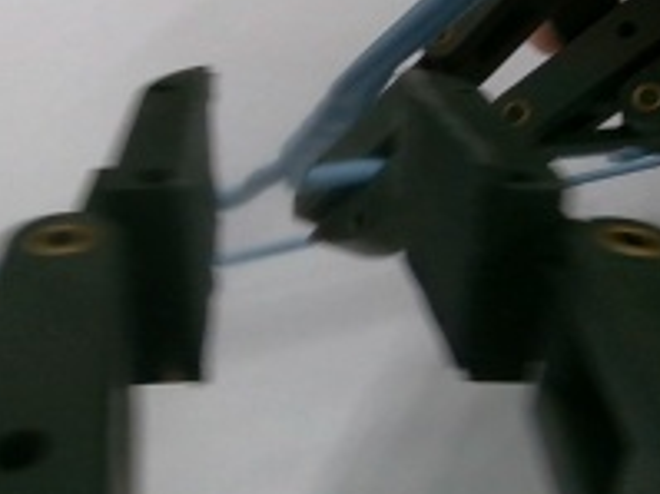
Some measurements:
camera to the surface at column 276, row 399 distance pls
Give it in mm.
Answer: 236 millimetres
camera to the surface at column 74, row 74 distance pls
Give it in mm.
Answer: 317 millimetres
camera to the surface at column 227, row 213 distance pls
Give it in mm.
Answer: 280 millimetres
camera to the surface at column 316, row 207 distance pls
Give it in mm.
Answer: 159 millimetres
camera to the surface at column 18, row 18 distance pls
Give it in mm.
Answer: 337 millimetres
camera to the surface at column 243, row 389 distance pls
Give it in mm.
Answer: 236 millimetres
